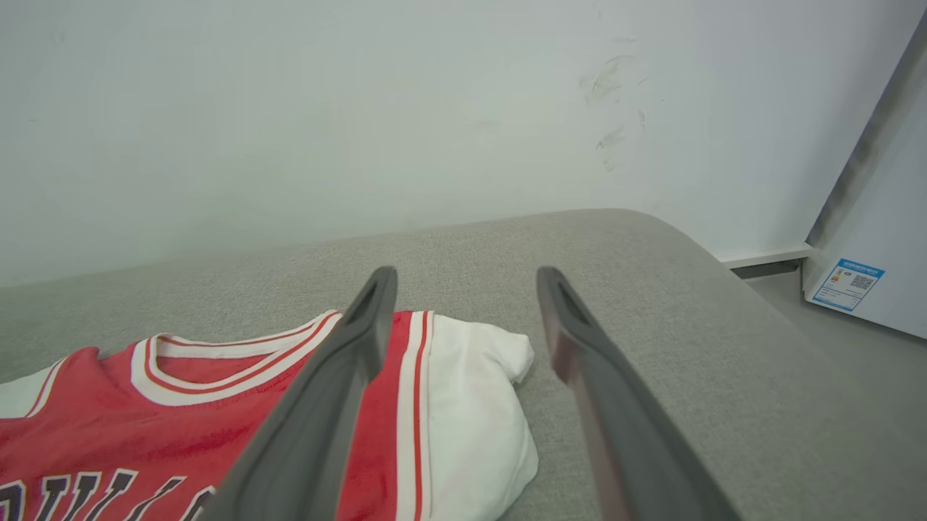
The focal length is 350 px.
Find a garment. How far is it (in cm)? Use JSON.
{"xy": [130, 425], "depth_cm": 19.4}
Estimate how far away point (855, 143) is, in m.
0.632
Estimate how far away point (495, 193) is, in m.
0.601
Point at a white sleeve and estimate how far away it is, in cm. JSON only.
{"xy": [481, 442], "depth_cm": 19.1}
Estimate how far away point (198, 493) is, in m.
0.166
